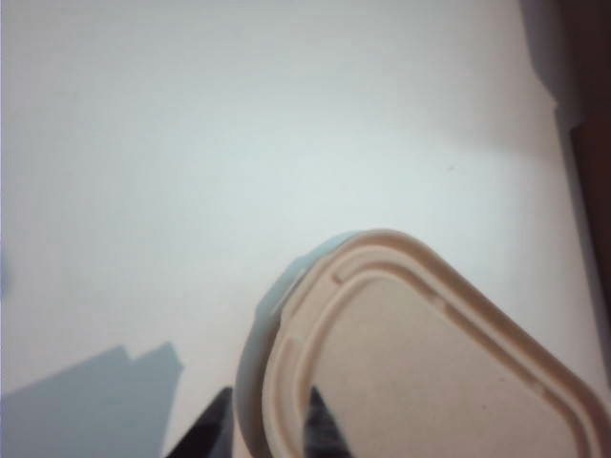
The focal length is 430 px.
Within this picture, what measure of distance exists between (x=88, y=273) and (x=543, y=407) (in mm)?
225

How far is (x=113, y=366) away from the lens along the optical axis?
0.515 ft

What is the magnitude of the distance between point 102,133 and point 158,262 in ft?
0.19

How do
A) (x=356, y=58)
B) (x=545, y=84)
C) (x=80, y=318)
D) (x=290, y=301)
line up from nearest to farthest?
(x=80, y=318), (x=290, y=301), (x=356, y=58), (x=545, y=84)

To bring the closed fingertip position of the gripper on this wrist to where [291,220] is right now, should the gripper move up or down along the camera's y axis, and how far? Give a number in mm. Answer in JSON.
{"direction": "up", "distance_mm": 42}

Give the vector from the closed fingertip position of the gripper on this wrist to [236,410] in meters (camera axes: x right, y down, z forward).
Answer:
(-0.021, 0.033, 0.075)

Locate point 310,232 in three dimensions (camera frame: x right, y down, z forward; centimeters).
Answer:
(-0.1, 0.1, 20.5)

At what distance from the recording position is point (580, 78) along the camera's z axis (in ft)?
1.09

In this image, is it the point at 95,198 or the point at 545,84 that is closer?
the point at 95,198

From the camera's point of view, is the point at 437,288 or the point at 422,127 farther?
the point at 422,127

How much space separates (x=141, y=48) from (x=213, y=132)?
0.163ft

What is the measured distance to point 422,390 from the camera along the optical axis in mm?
199

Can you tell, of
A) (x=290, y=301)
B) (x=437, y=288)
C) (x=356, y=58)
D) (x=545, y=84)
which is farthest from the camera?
(x=545, y=84)

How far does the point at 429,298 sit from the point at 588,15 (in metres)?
0.32

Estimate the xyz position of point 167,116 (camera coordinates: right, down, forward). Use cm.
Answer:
(-6.5, -5.0, 19.3)

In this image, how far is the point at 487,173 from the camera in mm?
264

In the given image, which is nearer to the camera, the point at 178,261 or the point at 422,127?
the point at 178,261

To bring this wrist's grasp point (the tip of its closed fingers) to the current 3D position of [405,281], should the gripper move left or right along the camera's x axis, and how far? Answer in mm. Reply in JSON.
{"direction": "right", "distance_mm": 54}

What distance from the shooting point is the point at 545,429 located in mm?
221

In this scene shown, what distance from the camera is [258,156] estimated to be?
205 mm

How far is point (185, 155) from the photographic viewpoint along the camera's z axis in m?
0.19

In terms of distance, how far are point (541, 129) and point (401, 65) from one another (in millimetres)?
113

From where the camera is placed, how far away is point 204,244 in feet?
0.60

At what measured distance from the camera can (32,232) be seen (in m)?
0.16

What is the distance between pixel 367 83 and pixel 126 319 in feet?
0.57

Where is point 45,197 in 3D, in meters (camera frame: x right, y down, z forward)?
(-0.101, -0.013, 0.165)

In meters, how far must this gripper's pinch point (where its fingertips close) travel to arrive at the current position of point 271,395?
0.08
